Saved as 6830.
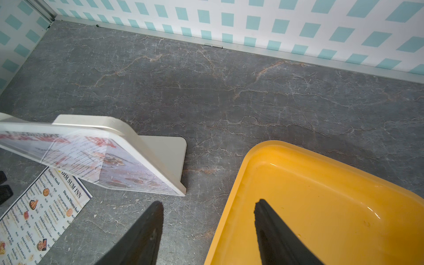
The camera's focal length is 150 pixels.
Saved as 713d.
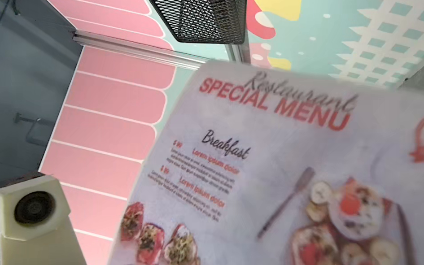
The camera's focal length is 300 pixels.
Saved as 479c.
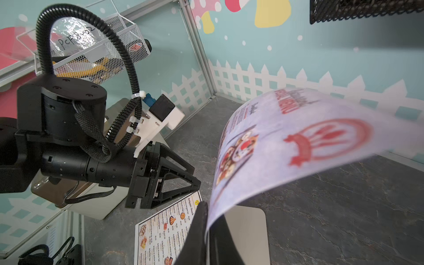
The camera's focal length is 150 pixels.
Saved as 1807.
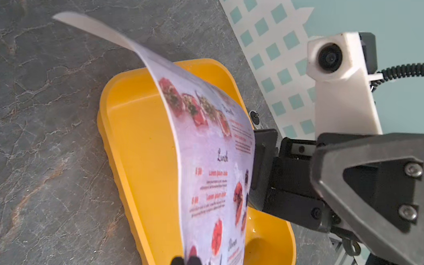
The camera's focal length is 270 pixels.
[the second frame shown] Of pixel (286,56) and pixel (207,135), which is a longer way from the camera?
pixel (286,56)
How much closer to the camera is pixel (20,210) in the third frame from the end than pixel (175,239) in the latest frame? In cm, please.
18.3cm
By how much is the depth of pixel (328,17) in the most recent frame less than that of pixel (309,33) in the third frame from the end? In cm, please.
8.6cm
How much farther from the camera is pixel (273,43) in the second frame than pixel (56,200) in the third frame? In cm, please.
33.9cm
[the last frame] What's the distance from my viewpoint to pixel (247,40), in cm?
66.8cm
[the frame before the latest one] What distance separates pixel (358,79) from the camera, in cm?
33.5cm
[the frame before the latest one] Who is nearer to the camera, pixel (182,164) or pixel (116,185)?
pixel (116,185)
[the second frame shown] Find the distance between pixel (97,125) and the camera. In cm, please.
100.6cm
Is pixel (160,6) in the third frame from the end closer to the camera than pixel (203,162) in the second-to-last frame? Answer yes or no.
yes
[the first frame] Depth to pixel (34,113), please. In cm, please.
39.3cm
